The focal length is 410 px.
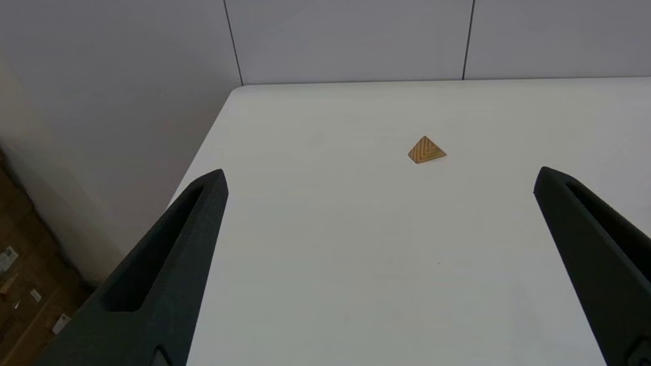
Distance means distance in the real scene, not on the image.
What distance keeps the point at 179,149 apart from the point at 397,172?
530mm

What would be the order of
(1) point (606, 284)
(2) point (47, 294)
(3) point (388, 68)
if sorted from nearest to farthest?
(1) point (606, 284)
(3) point (388, 68)
(2) point (47, 294)

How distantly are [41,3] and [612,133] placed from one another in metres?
0.92

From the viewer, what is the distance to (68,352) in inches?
2.65

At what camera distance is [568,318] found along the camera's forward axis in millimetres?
344

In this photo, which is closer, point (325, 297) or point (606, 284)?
point (606, 284)

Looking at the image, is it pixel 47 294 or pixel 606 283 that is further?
pixel 47 294

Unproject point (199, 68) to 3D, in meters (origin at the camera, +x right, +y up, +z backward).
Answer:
(-0.222, 0.202, -0.756)

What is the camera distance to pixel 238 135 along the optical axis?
0.62 m

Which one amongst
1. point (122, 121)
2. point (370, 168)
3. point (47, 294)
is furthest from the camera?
point (47, 294)

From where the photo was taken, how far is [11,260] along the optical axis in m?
1.01

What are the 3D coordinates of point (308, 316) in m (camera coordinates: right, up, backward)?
(-0.015, -0.121, -0.368)

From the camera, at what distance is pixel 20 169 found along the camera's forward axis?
0.98m

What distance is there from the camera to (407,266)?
1.324ft

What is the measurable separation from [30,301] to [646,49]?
1453 mm

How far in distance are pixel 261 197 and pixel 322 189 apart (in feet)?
0.24

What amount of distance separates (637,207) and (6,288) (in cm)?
125.8

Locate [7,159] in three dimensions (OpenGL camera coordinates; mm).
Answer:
(-708, 52, -969)

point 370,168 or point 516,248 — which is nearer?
point 516,248

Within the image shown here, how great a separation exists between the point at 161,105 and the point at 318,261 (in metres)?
0.55

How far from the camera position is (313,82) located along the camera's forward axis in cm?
74.8

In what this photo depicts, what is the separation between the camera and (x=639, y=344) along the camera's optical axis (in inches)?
2.89

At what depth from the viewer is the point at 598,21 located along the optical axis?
0.65 metres
